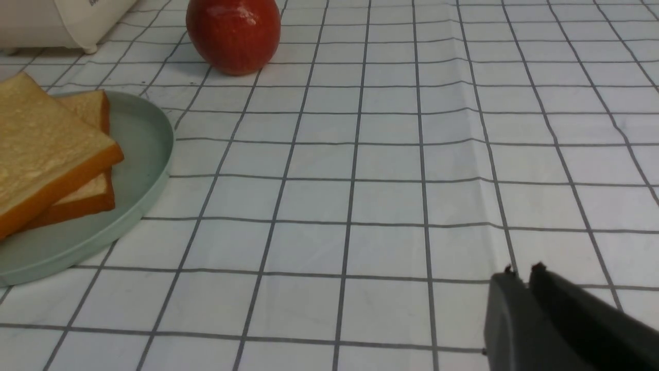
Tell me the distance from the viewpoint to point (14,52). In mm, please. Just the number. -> 477
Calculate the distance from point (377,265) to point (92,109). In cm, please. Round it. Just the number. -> 24
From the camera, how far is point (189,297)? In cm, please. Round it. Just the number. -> 25
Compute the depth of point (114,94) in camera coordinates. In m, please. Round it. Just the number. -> 0.37
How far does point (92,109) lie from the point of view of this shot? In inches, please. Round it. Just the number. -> 14
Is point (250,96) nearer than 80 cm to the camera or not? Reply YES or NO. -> YES
